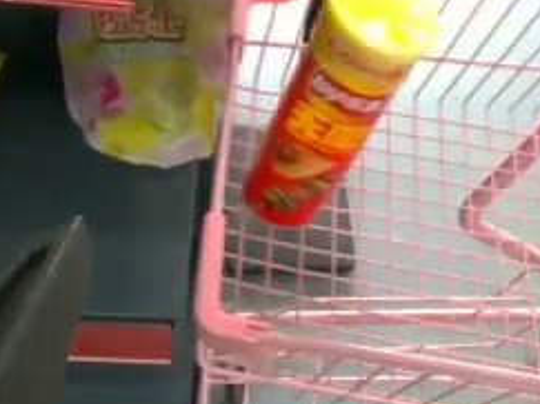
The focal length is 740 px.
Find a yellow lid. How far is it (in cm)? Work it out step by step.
Position in the image: (385, 12)
Endpoints: (329, 5), (436, 27)
Size in the image = sqrt((436 - 329)**2 + (27 - 5)**2) = 109 px
True size ~ 6.4 cm
Depth = focal length * true size / size in the image = 740 * 6.4 / 109 = 43.4 cm
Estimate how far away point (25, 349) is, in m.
0.10
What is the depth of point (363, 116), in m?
0.46
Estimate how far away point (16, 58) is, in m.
0.72
